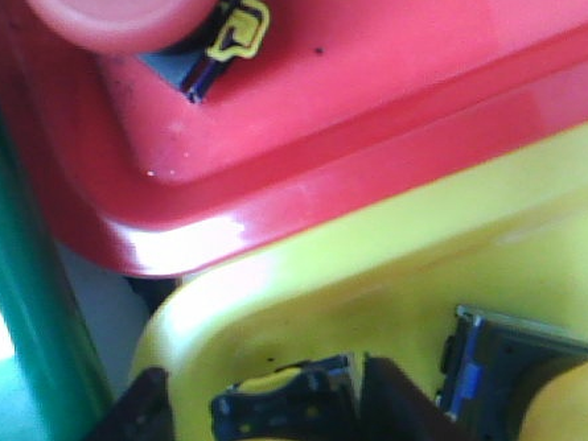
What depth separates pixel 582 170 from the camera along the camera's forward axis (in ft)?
0.523

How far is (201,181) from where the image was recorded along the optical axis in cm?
18.7

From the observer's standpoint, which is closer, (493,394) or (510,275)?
(493,394)

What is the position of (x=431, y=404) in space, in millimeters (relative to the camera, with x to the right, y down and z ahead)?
(20, 27, 96)

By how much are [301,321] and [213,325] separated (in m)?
0.036

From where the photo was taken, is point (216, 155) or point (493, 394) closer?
point (493, 394)

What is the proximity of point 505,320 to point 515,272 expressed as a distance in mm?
23

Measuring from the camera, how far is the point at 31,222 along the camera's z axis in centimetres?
12.9

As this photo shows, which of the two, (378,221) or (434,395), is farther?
(434,395)

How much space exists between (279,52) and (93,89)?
0.179 feet

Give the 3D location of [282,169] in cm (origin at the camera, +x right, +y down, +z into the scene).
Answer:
(-0.3, -1.3, 17.1)

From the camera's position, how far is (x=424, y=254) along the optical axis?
0.163 metres

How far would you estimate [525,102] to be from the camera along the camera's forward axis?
16.3 centimetres

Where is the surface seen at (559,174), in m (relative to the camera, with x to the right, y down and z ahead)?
(0.063, -0.011, 0.159)

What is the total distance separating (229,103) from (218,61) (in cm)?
3.3

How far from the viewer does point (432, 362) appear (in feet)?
0.625

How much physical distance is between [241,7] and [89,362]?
87mm

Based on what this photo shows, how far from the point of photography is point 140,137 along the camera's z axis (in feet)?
0.624

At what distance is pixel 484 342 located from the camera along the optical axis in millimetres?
157

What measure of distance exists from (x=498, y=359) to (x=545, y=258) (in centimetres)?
4.8

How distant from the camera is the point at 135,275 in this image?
161 mm
